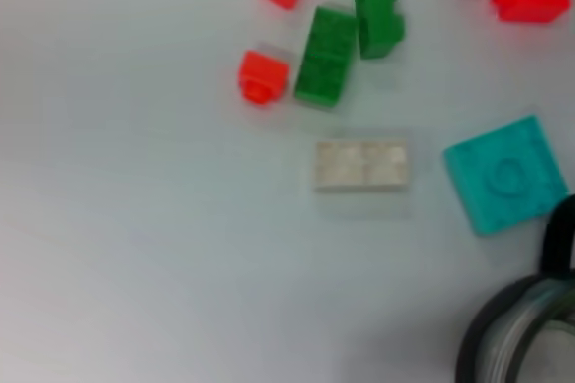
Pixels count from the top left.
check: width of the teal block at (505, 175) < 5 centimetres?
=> yep
